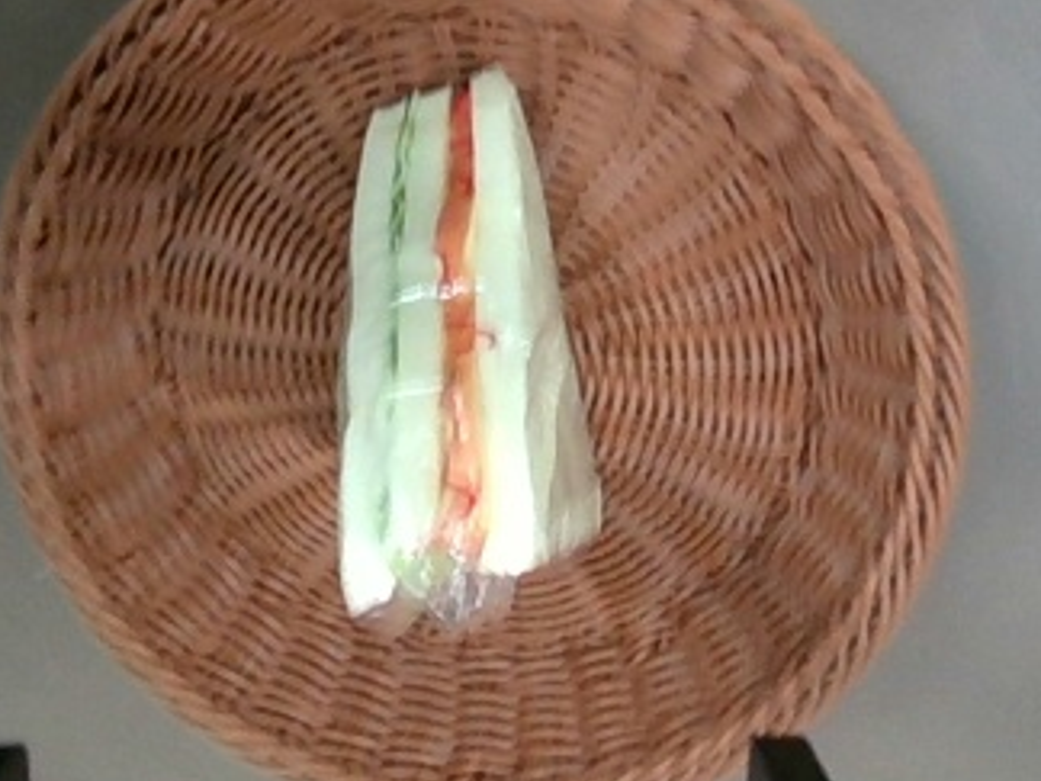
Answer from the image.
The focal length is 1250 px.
Operator: Ignore everything else; how wide is the round reddish-brown wicker basket seen at (139, 541)?
a) 11.4 inches
b) 3.4 inches
c) 7.6 inches
d) 5.1 inches
Robot: a) 11.4 inches
Operator: Need the farther of the round reddish-brown wicker basket seen at (139, 541) and the triangular white-bread sandwich seen at (454, 355) from the camera.
a) the round reddish-brown wicker basket
b) the triangular white-bread sandwich
Robot: a) the round reddish-brown wicker basket
